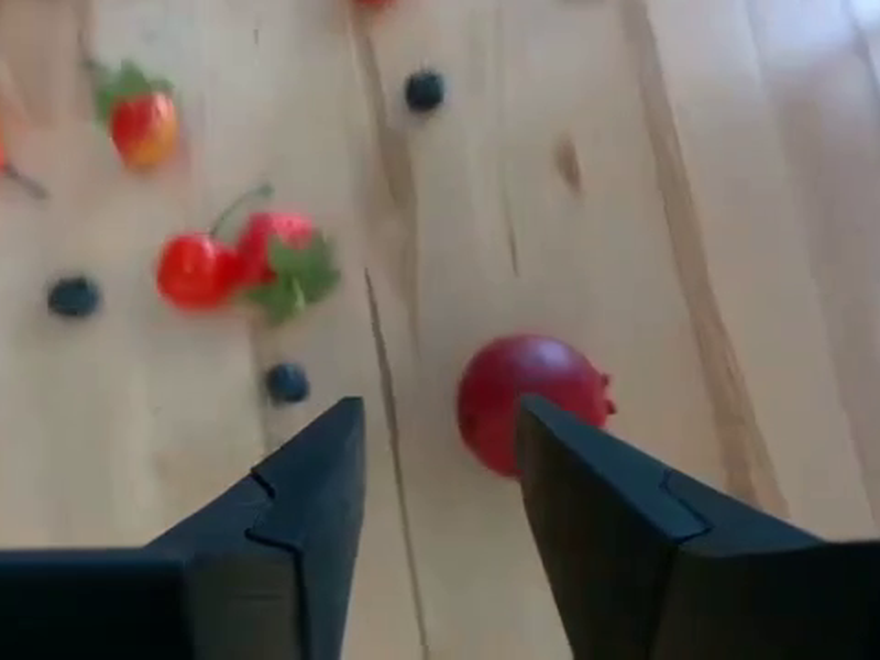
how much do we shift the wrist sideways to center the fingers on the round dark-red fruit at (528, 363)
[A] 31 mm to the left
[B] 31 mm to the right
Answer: B
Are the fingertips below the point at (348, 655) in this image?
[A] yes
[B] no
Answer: B
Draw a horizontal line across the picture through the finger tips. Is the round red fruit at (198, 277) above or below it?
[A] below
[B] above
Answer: B
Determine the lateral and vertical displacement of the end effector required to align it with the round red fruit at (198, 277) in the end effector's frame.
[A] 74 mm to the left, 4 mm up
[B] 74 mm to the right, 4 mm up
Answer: A
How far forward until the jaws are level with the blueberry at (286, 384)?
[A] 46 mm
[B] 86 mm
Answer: B
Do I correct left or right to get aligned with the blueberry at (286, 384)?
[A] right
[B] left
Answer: B
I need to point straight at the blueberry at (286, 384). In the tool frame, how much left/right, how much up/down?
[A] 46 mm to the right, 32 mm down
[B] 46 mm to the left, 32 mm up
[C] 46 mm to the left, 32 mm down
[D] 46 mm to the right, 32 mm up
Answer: C
